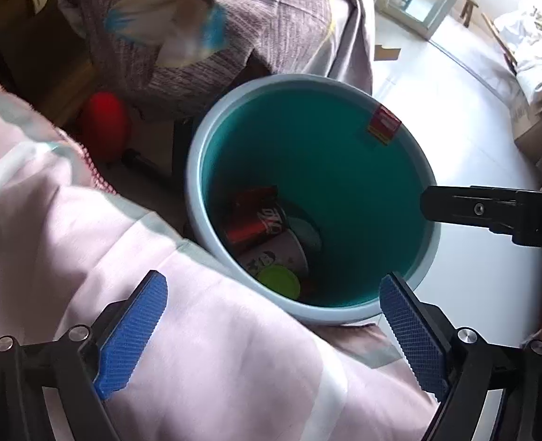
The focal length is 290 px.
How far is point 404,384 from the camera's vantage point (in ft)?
0.485

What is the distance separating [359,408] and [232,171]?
298mm

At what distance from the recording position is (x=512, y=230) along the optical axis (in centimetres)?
9.0

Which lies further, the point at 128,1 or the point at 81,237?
the point at 128,1

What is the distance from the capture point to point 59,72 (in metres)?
0.397

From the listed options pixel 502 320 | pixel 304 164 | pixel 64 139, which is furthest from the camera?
pixel 502 320

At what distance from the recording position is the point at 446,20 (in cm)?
144.5

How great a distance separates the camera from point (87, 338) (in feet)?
0.222

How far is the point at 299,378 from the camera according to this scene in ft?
0.387

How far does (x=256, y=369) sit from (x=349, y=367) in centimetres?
5.5

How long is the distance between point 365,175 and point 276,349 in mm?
272

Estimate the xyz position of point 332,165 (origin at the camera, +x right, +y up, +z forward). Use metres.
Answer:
(0.082, 0.073, 0.377)

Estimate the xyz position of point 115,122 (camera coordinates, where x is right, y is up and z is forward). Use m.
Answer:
(-0.344, 0.209, 0.548)

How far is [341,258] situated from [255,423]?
329 mm

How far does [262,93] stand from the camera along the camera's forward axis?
257mm

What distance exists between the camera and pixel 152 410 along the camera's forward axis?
0.088 meters

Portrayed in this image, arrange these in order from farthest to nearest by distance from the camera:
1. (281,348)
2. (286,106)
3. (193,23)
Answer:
(286,106)
(193,23)
(281,348)

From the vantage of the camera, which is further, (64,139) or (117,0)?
(117,0)

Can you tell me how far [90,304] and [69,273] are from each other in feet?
0.051

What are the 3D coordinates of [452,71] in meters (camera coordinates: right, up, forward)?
(0.961, 0.761, 1.163)

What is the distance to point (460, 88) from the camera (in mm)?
1122

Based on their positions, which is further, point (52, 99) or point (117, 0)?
point (52, 99)
